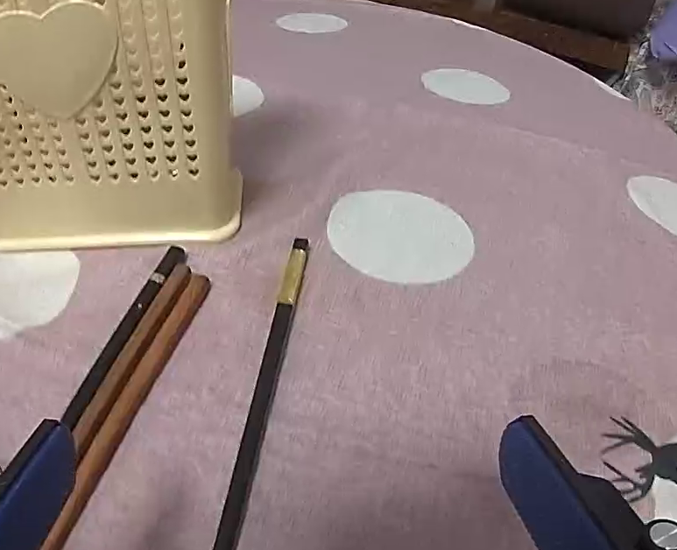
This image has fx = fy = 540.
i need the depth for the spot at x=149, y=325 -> Around 199 mm
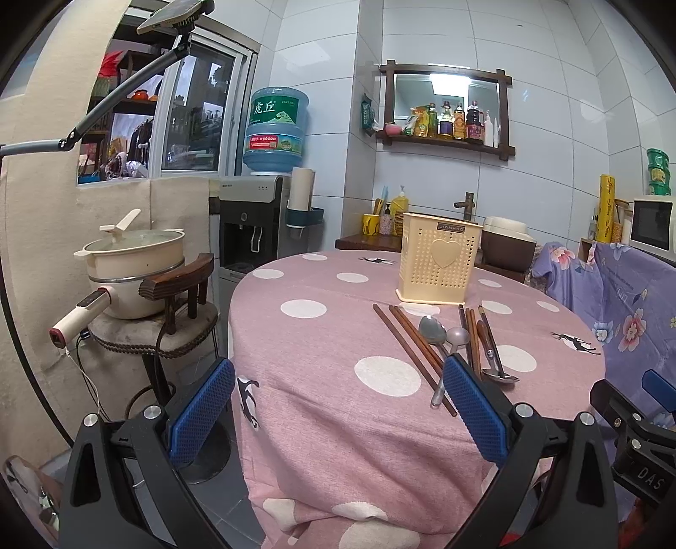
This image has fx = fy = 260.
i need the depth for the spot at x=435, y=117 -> Around 1091 mm
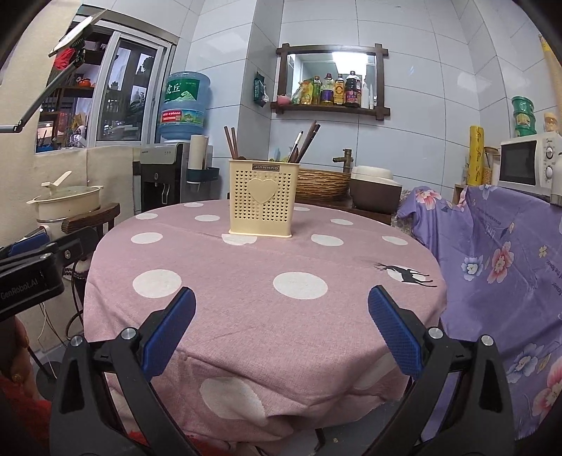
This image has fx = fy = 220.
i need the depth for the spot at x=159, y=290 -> Around 221 mm
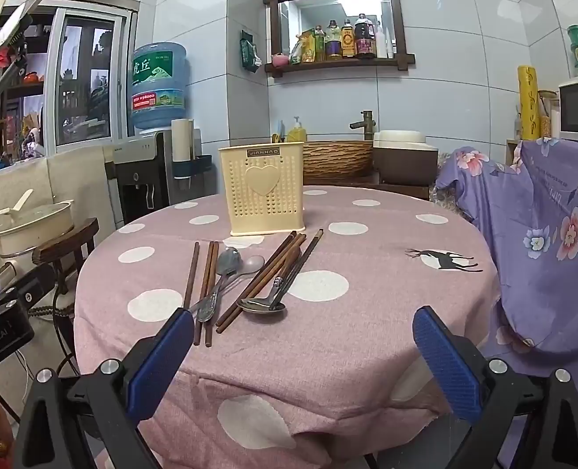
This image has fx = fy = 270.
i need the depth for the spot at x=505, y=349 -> Around 577 mm
